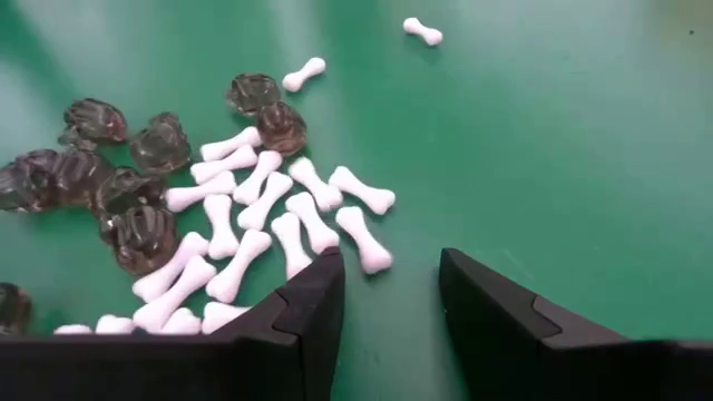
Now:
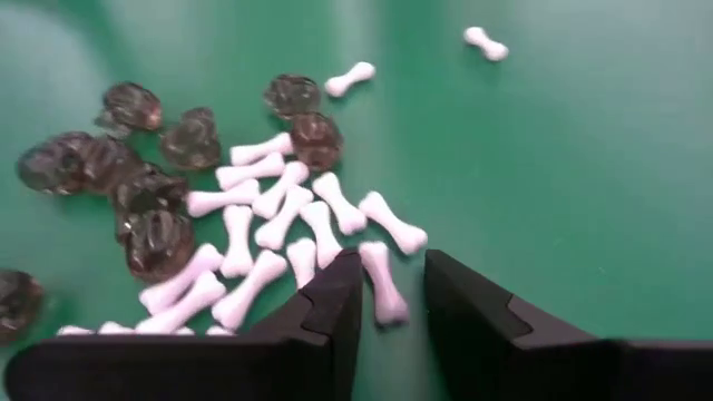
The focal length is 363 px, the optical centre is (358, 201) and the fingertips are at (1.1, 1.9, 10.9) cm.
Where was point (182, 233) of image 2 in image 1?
[166, 225]
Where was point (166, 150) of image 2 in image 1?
[137, 156]
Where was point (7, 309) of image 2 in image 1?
[1, 318]
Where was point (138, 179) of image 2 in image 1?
[114, 182]
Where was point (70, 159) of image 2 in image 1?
[40, 175]
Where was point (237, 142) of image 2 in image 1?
[206, 140]
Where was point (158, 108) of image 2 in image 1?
[122, 120]
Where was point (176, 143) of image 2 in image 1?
[146, 147]
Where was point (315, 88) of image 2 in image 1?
[274, 84]
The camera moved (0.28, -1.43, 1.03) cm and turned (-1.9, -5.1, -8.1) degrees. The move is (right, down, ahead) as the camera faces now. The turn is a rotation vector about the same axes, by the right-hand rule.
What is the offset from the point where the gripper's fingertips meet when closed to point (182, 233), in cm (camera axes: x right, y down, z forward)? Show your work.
In image 1: (166, 225)
Lens distortion: small
Corrected for the turn = (166, 225) rotated by (1.9, 5.1, 8.1) degrees = (205, 188)
Disparity in y = 188 − 233 = -45 px
Pixels from centre = 188 − 201 = -13 px
Depth = (focal length × move down − pixels from centre × move ahead) ÷ disparity = (363 × (-1.43) − (-13) × 1.03) ÷ (-45) = (-519.09 − (-13.39)) ÷ (-45) = -505.7 ÷ (-45) = 11.2 cm
Right of the camera = (x − centre x) × depth ÷ focal length = (182 − 358) × 11.2 ÷ 363 = -5.4 cm
Down from the camera = (y − centre y) × depth ÷ focal length = (233 − 201) × 11.2 ÷ 363 = 1.0 cm
Offset = (right, down, depth) − fingertips = (-5.4, 1.0, 11.2) − (1.1, 1.9, 10.9) = (-6.5, -0.9, 0.3) cm
Between the fingers? no
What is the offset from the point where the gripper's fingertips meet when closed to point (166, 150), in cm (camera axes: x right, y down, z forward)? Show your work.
In image 1: (137, 156)
Lens distortion: small
Corrected for the turn = (137, 156) rotated by (1.9, 5.1, 8.1) degrees = (187, 119)
Disparity in y = 119 − 150 = -31 px
Pixels from centre = 119 − 201 = -82 px
Depth = (focal length × move down − pixels from centre × move ahead) ÷ disparity = (363 × (-1.43) − (-82) × 1.03) ÷ (-31) = (-519.09 − (-84.46)) ÷ (-31) = -434.63 ÷ (-31) = 14.0 cm
Right of the camera = (x − centre x) × depth ÷ focal length = (166 − 358) × 14.0 ÷ 363 = -7.4 cm
Down from the camera = (y − centre y) × depth ÷ focal length = (150 − 201) × 14.0 ÷ 363 = -2.0 cm
Offset = (right, down, depth) − fingertips = (-7.4, -2.0, 14.0) − (1.1, 1.9, 10.9) = (-8.5, -3.9, 3.1) cm
Between the fingers? no
